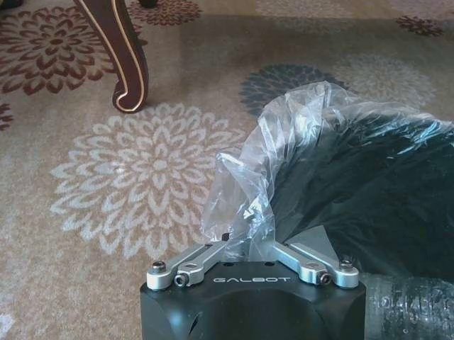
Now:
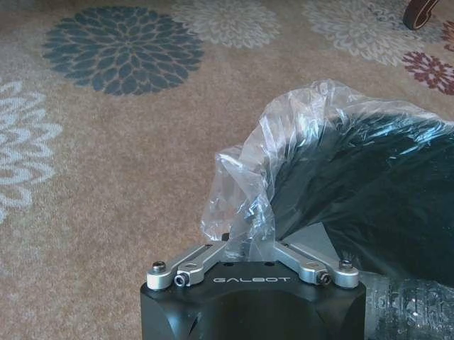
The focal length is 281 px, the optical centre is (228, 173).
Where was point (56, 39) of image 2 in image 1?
[247, 88]
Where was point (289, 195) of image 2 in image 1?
moved
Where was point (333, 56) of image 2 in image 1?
out of view
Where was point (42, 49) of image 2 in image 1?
[239, 96]
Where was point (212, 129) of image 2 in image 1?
hidden
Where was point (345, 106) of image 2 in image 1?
moved
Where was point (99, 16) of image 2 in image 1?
[277, 72]
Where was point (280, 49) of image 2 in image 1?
[437, 112]
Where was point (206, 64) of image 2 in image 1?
hidden
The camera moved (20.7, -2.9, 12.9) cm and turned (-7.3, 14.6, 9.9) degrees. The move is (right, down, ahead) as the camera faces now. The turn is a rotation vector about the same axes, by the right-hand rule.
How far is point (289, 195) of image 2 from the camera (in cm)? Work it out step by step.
Match in image 1: it moved, so can't triangulate
Depth by eye ≈ 21.7 cm
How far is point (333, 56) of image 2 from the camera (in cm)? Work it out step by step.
Match in image 1: out of view, so can't triangulate
Depth by eye ≈ 83.7 cm
